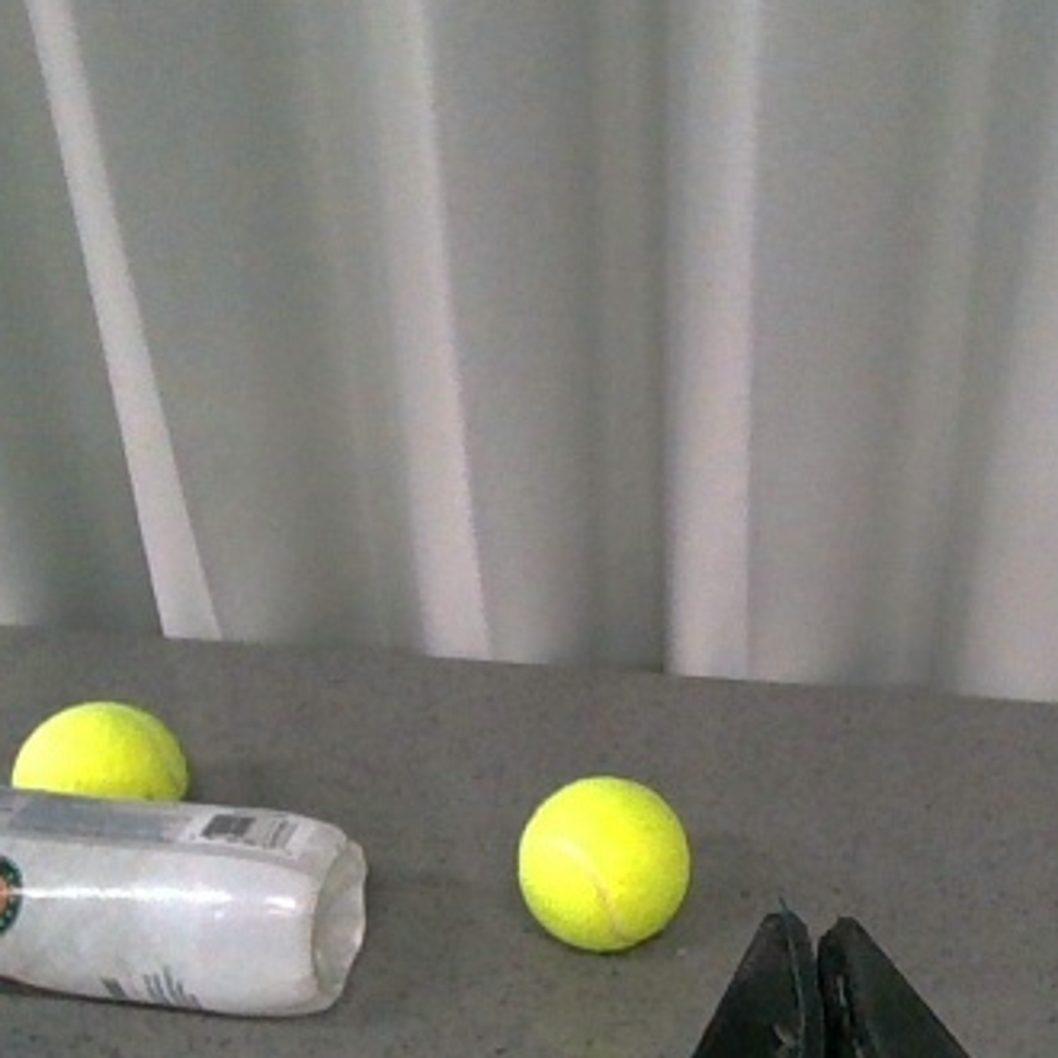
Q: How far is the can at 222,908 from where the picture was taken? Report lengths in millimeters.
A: 444
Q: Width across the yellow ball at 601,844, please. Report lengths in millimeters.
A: 66
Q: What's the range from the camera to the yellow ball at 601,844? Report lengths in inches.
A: 19.4
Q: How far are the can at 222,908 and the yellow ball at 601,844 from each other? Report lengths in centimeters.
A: 13.9
